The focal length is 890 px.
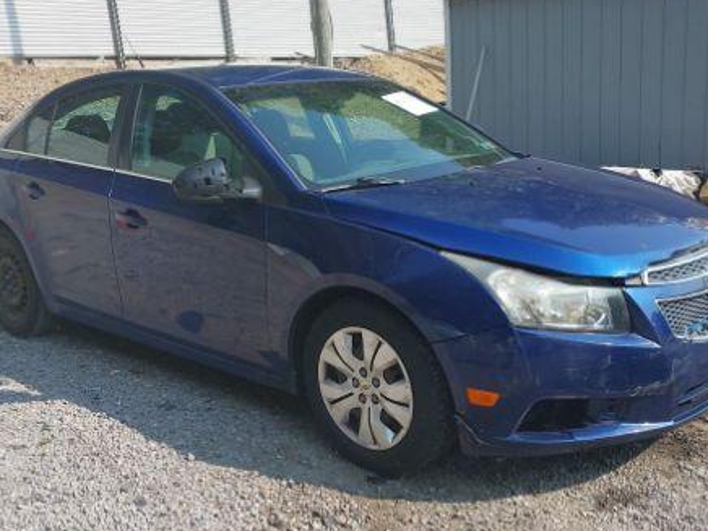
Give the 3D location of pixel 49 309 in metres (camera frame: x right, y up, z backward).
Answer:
(-1.82, -0.26, -5.32)

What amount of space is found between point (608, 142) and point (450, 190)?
6.43 metres

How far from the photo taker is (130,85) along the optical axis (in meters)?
4.81

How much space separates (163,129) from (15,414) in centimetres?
162

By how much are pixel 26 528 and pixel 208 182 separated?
5.25 ft

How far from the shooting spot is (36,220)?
5.21 metres

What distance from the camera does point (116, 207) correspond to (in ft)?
15.2

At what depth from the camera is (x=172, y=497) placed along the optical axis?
3610 millimetres

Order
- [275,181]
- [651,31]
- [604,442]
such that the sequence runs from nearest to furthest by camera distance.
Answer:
[604,442]
[275,181]
[651,31]

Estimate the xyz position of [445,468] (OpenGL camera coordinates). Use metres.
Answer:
(0.39, -0.86, -3.78)

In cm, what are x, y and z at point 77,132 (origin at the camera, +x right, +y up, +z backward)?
(-159, 77, -512)

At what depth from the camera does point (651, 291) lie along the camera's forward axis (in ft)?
11.0

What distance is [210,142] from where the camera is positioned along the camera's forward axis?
4.32m

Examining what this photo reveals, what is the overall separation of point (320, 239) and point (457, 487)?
3.81 ft

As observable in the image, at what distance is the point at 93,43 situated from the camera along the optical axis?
15354 mm

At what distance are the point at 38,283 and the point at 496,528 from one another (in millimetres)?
3254

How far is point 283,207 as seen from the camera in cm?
391

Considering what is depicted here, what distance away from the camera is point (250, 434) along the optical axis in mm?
4158

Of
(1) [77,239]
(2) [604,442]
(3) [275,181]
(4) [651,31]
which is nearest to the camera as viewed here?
(2) [604,442]

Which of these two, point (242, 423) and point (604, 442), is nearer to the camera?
point (604, 442)

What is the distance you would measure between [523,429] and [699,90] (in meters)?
6.69

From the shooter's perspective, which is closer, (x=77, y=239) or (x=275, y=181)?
(x=275, y=181)

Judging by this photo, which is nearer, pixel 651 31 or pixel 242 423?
pixel 242 423
